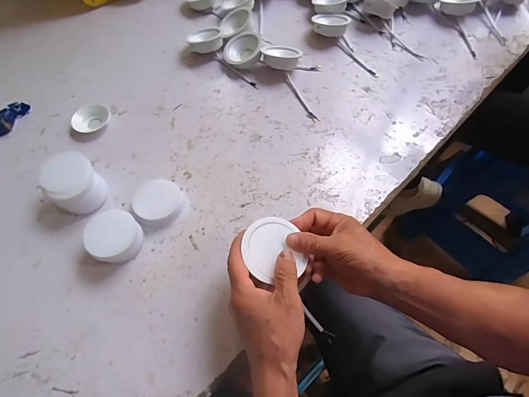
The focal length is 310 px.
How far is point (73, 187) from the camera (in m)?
0.383
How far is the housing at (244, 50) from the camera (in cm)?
56.1
